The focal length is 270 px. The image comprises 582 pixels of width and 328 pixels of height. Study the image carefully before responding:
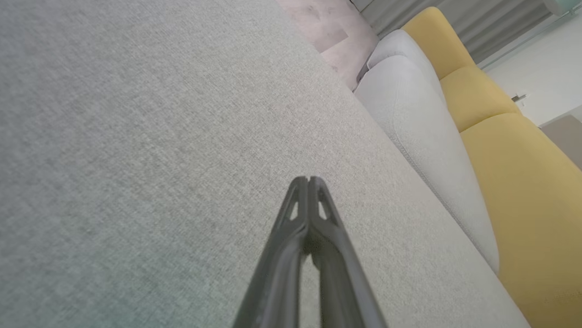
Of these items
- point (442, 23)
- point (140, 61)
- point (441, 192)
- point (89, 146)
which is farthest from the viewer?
point (442, 23)

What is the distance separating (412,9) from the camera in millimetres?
3029

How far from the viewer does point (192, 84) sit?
0.571 ft

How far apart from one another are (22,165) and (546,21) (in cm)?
406.6

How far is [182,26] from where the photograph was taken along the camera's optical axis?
0.20 metres

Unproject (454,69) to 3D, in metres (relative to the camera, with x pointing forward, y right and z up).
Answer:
(2.377, 1.510, 0.879)

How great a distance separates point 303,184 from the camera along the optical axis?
9.7 centimetres

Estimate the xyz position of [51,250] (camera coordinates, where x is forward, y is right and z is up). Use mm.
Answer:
(98, -87, -31)

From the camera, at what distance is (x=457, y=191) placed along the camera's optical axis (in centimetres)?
65.6

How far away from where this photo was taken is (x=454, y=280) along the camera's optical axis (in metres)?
0.29

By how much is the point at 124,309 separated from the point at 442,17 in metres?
3.00

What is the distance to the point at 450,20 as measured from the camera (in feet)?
9.67

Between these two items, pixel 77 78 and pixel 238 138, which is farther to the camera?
pixel 238 138

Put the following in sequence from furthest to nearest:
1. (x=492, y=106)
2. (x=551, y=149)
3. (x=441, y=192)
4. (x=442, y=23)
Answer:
(x=442, y=23) > (x=492, y=106) > (x=551, y=149) > (x=441, y=192)

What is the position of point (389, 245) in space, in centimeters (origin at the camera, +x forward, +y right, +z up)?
(23.4, 8.8, -7.3)

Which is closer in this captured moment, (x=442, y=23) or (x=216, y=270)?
(x=216, y=270)

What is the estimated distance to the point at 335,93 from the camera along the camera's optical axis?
0.33 meters

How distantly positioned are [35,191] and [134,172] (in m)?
0.04

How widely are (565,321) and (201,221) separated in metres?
0.96

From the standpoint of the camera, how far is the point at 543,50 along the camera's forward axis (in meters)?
2.19

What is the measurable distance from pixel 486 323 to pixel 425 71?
1.62 metres

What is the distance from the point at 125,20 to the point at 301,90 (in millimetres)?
150

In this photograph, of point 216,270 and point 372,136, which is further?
point 372,136
